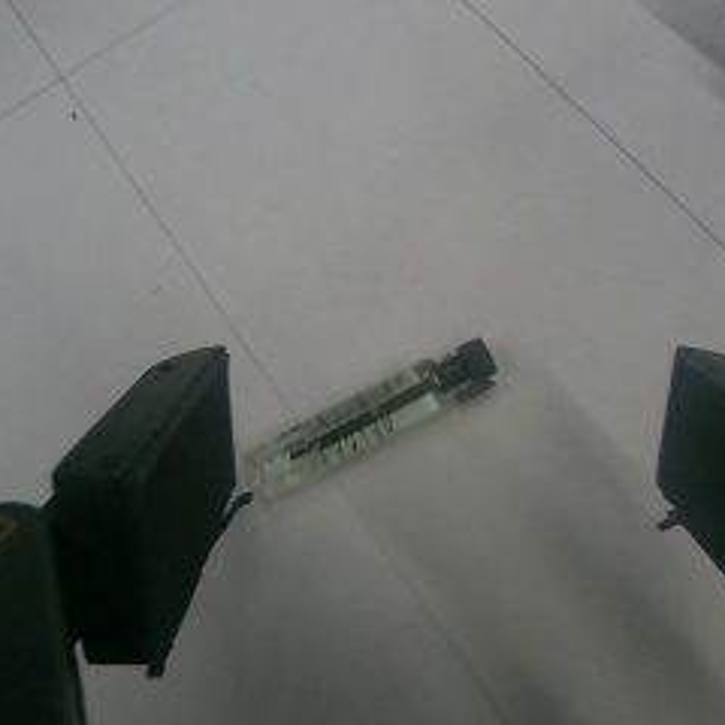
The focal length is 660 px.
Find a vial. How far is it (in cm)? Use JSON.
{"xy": [330, 439], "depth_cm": 12.9}
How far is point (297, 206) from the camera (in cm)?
15.0
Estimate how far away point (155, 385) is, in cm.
8.3
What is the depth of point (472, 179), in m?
0.15
